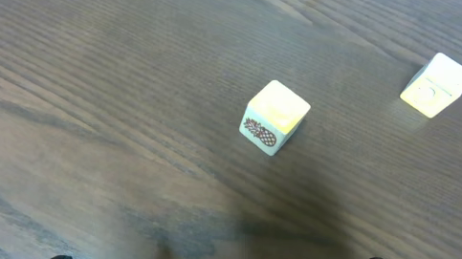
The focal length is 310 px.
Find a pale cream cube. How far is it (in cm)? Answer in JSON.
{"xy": [436, 84], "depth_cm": 21.9}
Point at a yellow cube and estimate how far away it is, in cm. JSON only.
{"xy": [275, 116], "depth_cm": 18.2}
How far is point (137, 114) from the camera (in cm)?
20.6
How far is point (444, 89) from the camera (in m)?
0.218
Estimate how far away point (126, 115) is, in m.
0.205
